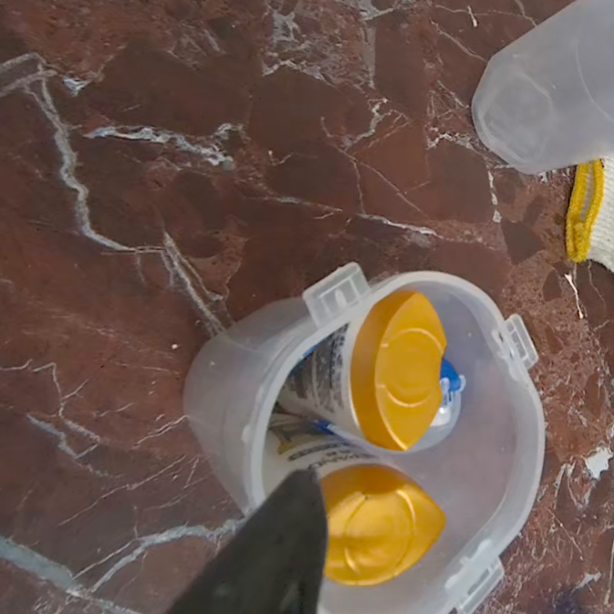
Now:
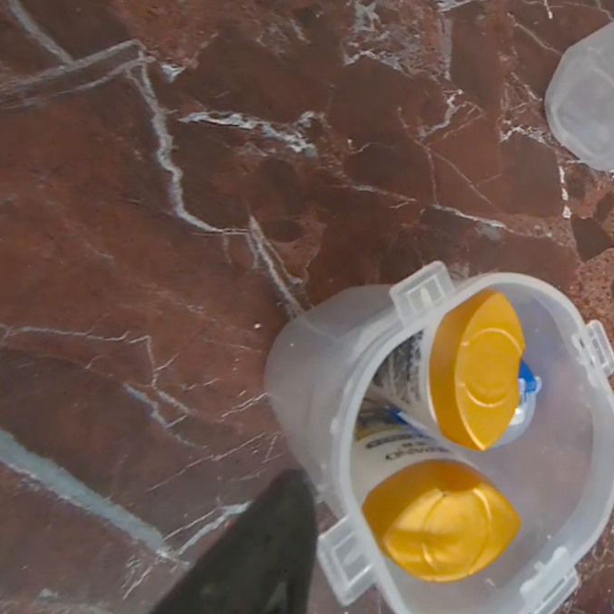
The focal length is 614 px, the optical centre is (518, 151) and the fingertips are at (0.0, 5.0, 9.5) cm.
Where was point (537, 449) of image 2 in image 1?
[463, 447]
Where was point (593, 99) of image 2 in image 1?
[519, 104]
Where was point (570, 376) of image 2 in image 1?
[494, 373]
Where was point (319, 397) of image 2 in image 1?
[237, 411]
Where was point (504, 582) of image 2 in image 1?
[428, 580]
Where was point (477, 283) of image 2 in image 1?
[394, 282]
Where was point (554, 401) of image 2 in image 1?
[478, 399]
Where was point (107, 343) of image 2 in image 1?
[6, 373]
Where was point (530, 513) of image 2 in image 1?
[456, 511]
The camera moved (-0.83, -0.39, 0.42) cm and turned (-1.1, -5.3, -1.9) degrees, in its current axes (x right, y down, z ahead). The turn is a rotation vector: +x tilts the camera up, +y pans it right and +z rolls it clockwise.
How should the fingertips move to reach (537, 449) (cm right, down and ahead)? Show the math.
Same point in image 1: (463, 447)
Lens distortion: small
Without the rotation = (463, 447) rotated by (1.1, 5.3, 1.9) degrees = (511, 430)
Disparity in x = 511 - 537 = -26 px
Pixels from centre = 511 - 518 = -7 px
Depth = (focal length * move right - pixels from centre * move ahead) / disparity = (614 * (-0.83) - (-7) * 0.42) / (-26) = (-509.62 - (-2.94)) / (-26) = -506.68 / (-26) = 19.5 cm
Right of the camera ~ 0.6 cm
Down from the camera ~ 8.8 cm
Offset = (right, down, depth) - fingertips = (0.6, 8.8, 19.5) - (0.0, 5.0, 9.5) = (0.6, 3.8, 10.0) cm
Between the fingers? no
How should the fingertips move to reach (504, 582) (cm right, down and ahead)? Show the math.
Same point in image 1: (428, 580)
Lens distortion: small
Without the rotation = (428, 580) rotated by (1.1, 5.3, 1.9) degrees = (473, 556)
Disparity in x = 473 - 504 = -31 px
Pixels from centre = 473 - 518 = -45 px
Depth = (focal length * move right - pixels from centre * move ahead) / disparity = (614 * (-0.83) - (-45) * 0.42) / (-31) = (-509.62 - (-18.9)) / (-31) = -490.72 / (-31) = 15.8 cm
Right of the camera ~ -0.4 cm
Down from the camera ~ 10.4 cm
Offset = (right, down, depth) - fingertips = (-0.4, 10.4, 15.8) - (0.0, 5.0, 9.5) = (-0.4, 5.4, 6.3) cm
Between the fingers? no
